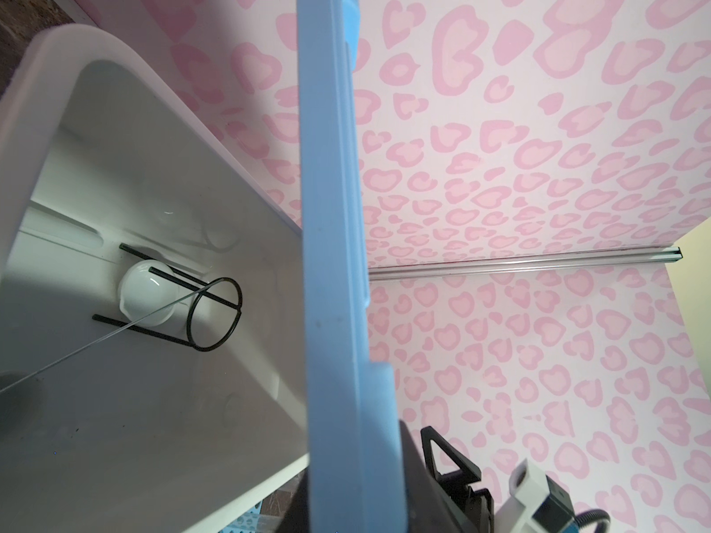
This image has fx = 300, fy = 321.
Input: Depth reading at the point at 222,360?
Output: Depth: 0.403 meters.
Input: Has the point at 232,202 got more than 0.1 meters of space between it and the camera? (Y/N)
Output: Y
Input: Depth of the point at 632,238 from the viewer?
Output: I'd estimate 0.737 meters.
Input: In this picture, how far from the camera is the point at 282,93?
Output: Looks like 0.402 meters.
Input: Estimate depth: the point at 468,83.
Output: Approximately 0.387 meters.
Input: From where this photo was taken, how far away is the point at 626,315?
Output: Depth: 0.756 meters.
